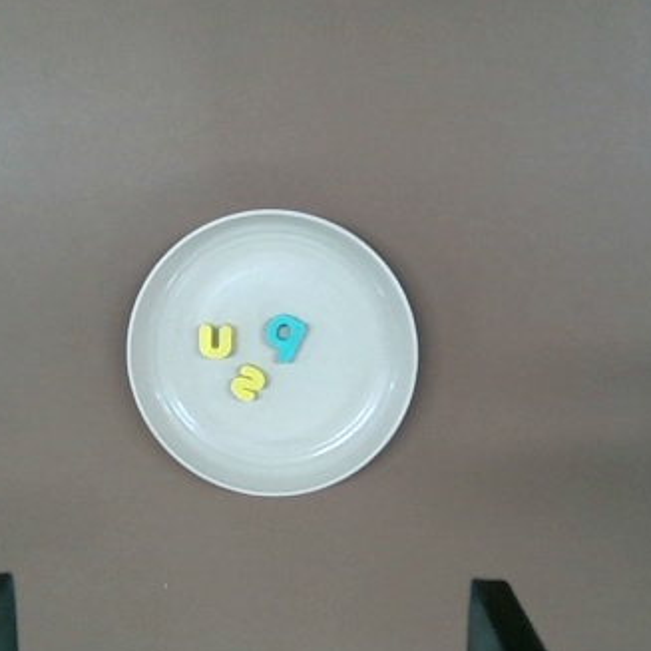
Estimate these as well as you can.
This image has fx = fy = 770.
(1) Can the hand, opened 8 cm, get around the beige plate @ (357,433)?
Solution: no
